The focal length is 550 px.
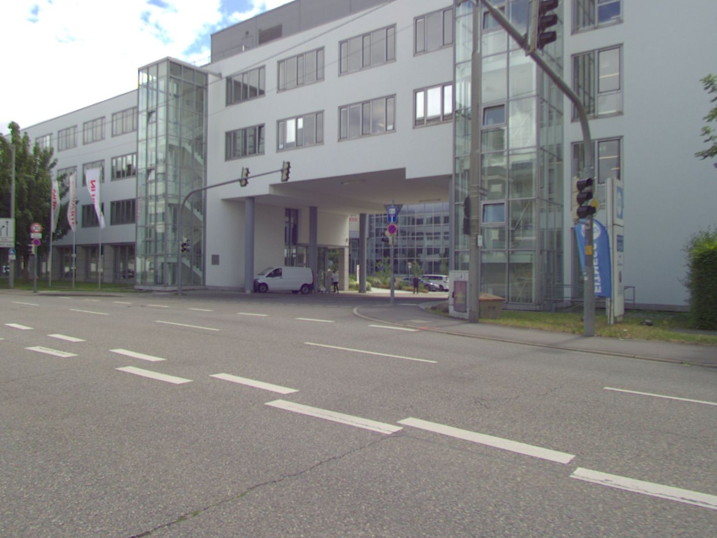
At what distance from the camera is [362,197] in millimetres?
42515

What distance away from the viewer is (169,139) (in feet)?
109

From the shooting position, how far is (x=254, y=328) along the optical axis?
38.2 feet

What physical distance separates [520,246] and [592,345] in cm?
1296

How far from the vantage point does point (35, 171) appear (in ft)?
132

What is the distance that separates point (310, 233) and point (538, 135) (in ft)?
69.2

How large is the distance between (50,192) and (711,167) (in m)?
40.9

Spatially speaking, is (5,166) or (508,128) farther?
(5,166)

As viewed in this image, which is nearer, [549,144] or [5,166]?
[549,144]

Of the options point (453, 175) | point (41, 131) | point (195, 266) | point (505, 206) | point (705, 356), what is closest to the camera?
point (705, 356)

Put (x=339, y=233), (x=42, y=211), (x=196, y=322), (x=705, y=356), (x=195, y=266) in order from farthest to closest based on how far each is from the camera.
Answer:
(x=339, y=233) > (x=42, y=211) > (x=195, y=266) > (x=196, y=322) > (x=705, y=356)

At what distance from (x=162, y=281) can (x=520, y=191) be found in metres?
23.9

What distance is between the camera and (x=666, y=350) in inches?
391

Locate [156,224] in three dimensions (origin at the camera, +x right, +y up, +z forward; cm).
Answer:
(-1284, 274, 3368)

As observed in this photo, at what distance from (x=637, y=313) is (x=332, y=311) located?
8726 millimetres

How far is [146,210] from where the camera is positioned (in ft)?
112

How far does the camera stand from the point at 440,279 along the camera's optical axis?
215ft

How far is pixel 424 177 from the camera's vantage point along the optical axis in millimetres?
29564

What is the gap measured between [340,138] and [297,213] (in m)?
13.6

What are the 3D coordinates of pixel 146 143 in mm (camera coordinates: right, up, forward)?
(-13758, 7871, 34104)

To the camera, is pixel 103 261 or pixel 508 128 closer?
pixel 508 128

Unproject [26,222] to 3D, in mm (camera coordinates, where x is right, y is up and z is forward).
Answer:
(-24080, 3252, 37578)

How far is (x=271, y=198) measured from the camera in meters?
38.3
